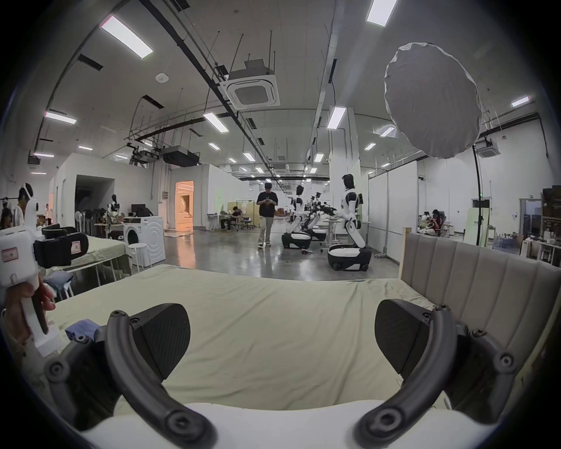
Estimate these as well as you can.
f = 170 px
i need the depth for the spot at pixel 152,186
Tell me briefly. Somewhere near 6.44 m.
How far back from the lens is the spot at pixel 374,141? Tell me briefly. 7.10 m.
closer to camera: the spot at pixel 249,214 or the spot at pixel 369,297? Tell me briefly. Looks like the spot at pixel 369,297.
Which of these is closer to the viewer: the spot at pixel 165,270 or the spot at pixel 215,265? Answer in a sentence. The spot at pixel 165,270 is closer to the camera.
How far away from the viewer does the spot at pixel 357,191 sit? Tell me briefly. 2.60 m from the camera.
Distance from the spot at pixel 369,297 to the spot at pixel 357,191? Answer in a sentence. That's roughly 2.20 m.
